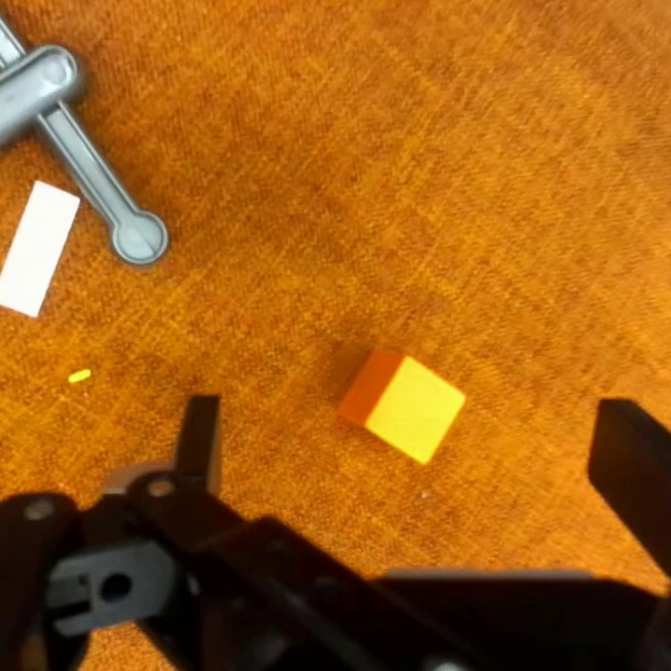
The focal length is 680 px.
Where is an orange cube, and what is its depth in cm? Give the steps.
Position in the image: (404, 406)
Edge pixels: (356, 375), (448, 430)
Size in the image = √((448 − 356)² + (430 − 375)²) = 107 px
True size ≈ 3.4 cm
Depth = focal length × true size / size in the image = 680 × 3.4 / 107 = 21.6 cm
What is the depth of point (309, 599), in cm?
8.3
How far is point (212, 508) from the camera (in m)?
0.109
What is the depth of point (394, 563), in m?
0.236
